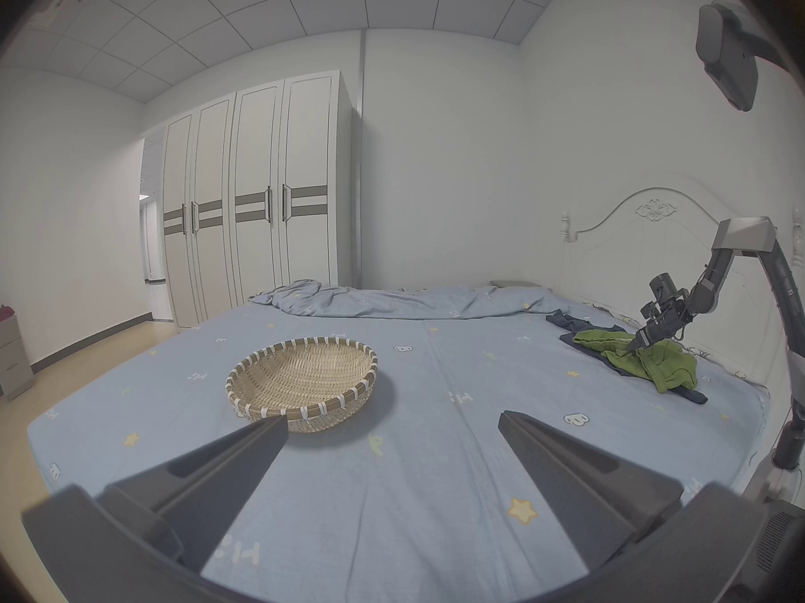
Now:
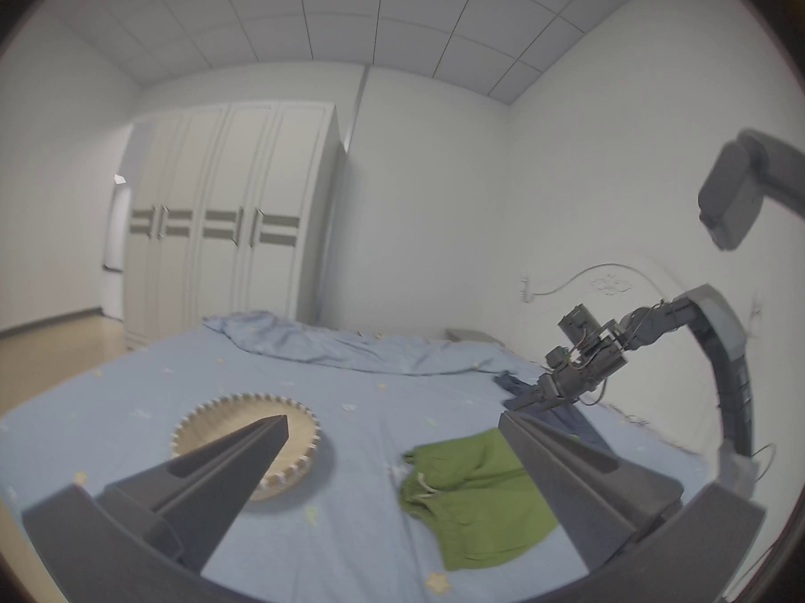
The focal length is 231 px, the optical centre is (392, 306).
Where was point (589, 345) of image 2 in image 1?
moved
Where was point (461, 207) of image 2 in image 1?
[488, 153]
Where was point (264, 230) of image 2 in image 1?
[294, 204]
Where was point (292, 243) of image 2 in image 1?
[324, 211]
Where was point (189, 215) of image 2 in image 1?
[219, 205]
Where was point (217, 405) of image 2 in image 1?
[271, 352]
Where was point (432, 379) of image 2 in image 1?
[483, 320]
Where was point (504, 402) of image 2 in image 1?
[560, 337]
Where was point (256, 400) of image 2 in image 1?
[310, 344]
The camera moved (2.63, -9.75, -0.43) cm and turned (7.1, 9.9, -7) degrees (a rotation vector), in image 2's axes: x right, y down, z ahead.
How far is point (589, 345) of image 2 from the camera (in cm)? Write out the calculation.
Same point in image 1: it moved, so can't triangulate
Depth by eye ≈ 34.8 cm
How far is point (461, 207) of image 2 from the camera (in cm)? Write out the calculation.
Same point in image 1: (488, 153)
Lens distortion: too large to triangulate
Depth by eye ≈ 191.1 cm
